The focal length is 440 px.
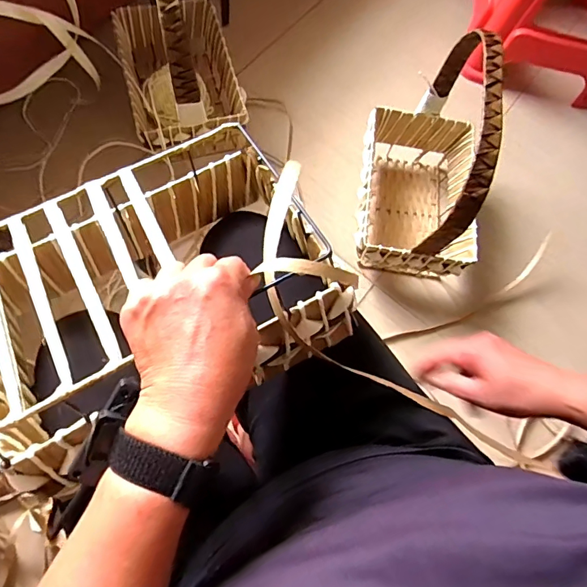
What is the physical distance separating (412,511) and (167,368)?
16.2 centimetres

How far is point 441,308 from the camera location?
40.42 inches

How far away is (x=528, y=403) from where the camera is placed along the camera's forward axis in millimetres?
398

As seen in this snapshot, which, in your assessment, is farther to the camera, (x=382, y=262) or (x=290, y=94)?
(x=290, y=94)

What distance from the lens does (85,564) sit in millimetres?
237

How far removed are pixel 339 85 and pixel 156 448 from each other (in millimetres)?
1141

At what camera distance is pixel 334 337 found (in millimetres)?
469

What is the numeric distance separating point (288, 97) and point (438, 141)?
412 mm

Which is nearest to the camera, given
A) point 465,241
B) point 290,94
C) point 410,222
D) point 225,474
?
point 225,474

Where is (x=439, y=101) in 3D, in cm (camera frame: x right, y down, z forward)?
(31.3, -41.4, 92.2)

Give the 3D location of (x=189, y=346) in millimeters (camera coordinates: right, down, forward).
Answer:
(-61, 30, 265)

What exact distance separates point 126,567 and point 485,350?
0.336 meters

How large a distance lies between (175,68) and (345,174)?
45.7 centimetres

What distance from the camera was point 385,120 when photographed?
978 mm

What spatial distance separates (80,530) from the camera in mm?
250

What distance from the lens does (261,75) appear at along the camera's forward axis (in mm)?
1171

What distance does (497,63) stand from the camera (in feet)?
2.207

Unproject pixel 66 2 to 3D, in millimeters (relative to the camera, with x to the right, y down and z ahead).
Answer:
(-407, -525, 767)

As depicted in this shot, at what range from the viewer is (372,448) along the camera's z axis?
17.27 inches

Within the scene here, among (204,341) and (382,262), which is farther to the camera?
(382,262)

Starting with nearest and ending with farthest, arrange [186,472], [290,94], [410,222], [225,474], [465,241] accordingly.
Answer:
[186,472] → [225,474] → [465,241] → [410,222] → [290,94]

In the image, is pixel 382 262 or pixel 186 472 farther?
pixel 382 262

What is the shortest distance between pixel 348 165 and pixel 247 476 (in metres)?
0.758
